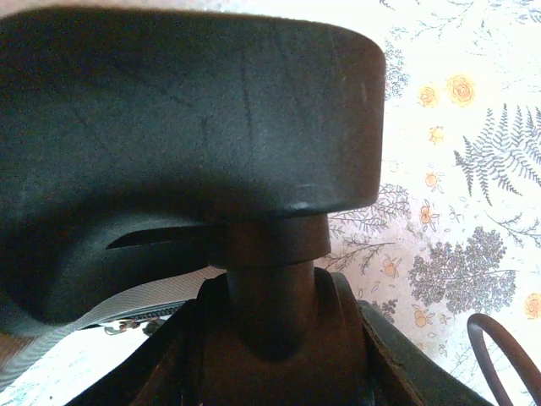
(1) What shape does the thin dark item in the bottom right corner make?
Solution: It makes a curved, hook-like arch.
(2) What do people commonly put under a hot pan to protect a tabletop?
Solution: A trivet
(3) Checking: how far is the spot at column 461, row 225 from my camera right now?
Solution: 322 mm
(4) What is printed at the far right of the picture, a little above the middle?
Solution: It is a dark grey fern-like plant with feathery leaves.
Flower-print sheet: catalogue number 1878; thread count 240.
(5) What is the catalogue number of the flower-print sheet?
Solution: The catalogue number of the flower-print sheet is 1878.
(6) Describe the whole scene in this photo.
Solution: A large, smooth black object with rounded corners fills the upper left, joined by a short dark cylinder to a dark part below it. Behind them is a pale surface printed with plants and small orange flowers. A grey strap-like band runs along the lower left, and a thin dark curved item shows at the bottom right.
